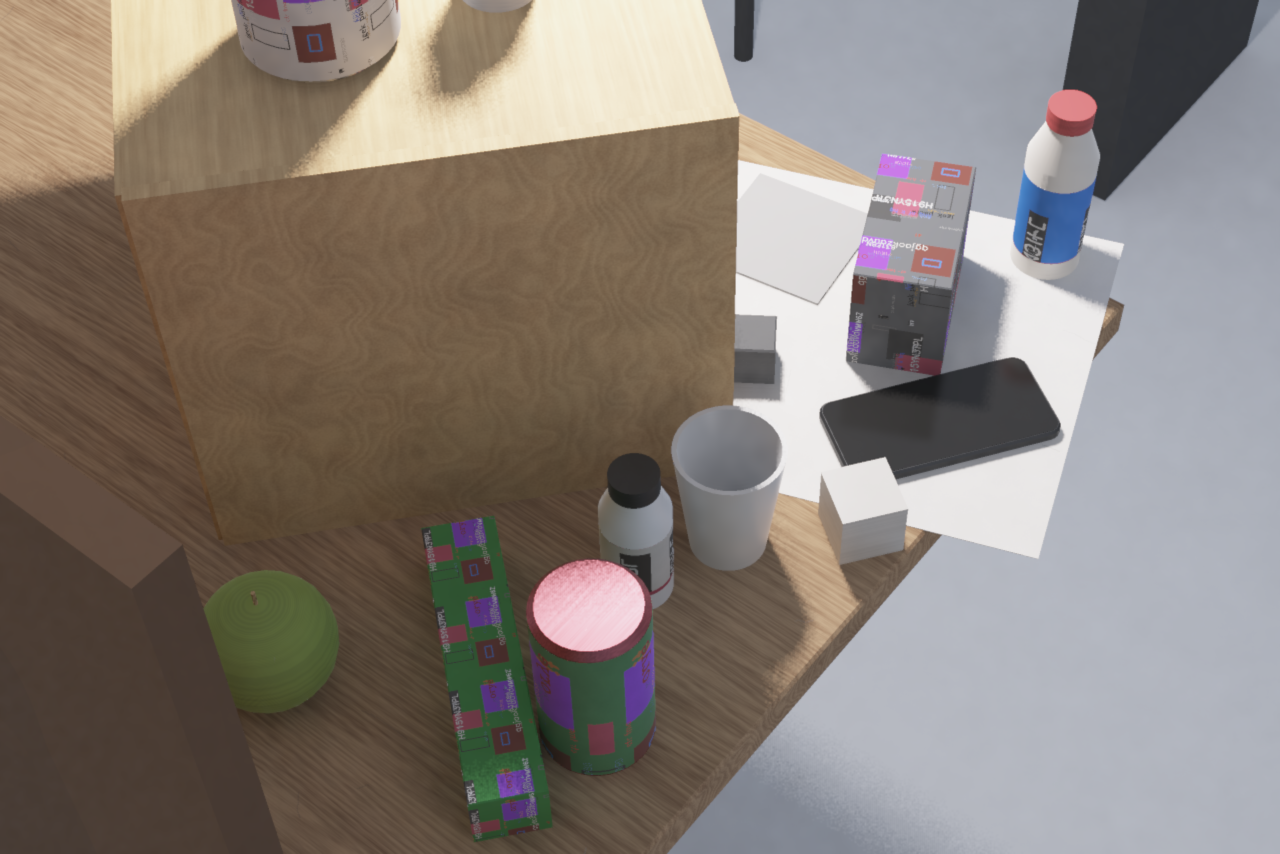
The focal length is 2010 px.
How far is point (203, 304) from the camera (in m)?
1.073
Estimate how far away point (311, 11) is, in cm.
102.3
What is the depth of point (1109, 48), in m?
2.528
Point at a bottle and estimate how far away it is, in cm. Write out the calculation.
Position in the image: (1056, 189)
Edge pixels: (1022, 178), (1092, 191)
Span in pixels = sqrt((1092 - 1022)^2 + (191 - 178)^2) = 71 px
Physical span: about 4.5 cm
Depth = focal length * physical span / span in pixels = 2010 * 4.5 / 71 = 127.4 cm
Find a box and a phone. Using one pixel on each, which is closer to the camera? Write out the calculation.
Box: at (486, 680), depth: about 111.5 cm
Phone: at (942, 418), depth: about 127.2 cm
Depths: 111.5 < 127.2
Answer: box
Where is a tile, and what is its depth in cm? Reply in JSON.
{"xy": [794, 238], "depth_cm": 138.8}
